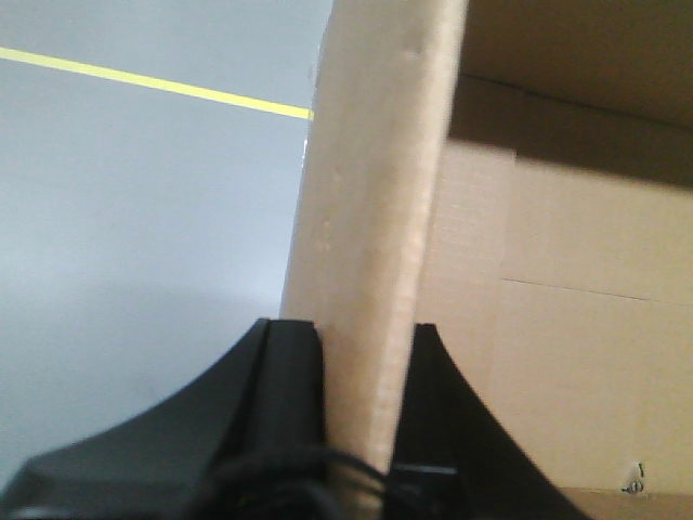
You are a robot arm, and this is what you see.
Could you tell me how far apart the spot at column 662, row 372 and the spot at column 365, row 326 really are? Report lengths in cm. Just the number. 36.4
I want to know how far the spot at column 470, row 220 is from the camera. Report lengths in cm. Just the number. 33.8
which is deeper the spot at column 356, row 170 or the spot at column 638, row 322 spot at column 638, row 322
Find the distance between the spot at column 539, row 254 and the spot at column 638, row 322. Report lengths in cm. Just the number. 8.7
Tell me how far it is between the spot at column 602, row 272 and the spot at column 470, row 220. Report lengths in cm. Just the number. 9.9
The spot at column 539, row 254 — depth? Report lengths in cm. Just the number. 34.7
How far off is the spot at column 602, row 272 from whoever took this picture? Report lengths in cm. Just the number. 35.7
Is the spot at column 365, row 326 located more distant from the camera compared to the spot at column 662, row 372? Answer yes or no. No
